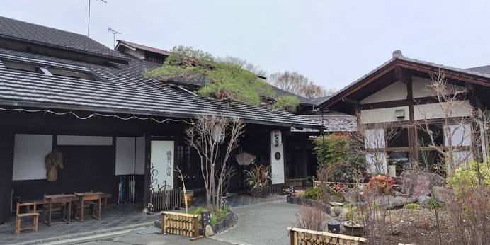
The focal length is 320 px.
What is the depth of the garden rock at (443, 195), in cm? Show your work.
Edge pixels: (432, 193), (453, 193)
Physical size: about 30.8 cm
Apparent size = 453 - 432 = 21 px
Depth = focal length * physical size / apparent size = 320 * 30.8 / 21 = 469.3 cm
